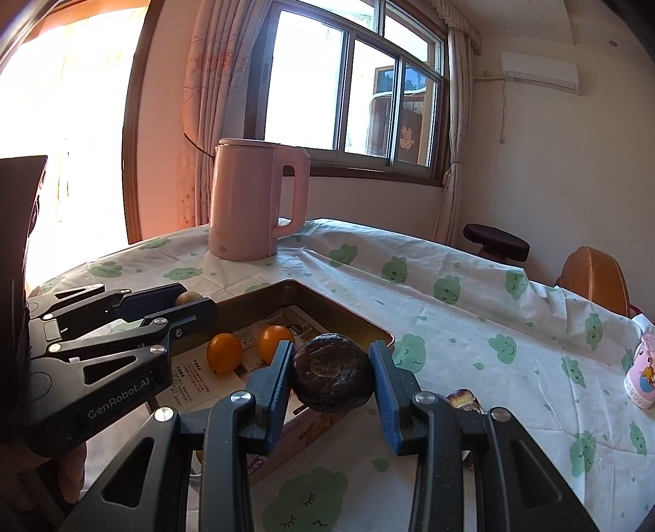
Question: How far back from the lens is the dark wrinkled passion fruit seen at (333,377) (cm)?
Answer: I'd estimate 9.8 cm.

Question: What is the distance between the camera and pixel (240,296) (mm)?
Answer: Approximately 258 mm.

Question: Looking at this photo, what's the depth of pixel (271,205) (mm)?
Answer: Somewhere near 448 mm.

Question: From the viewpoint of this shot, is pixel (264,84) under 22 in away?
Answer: Nope

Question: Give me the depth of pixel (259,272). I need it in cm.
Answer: About 41.3 cm from the camera.

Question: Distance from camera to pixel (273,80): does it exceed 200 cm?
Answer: Nope

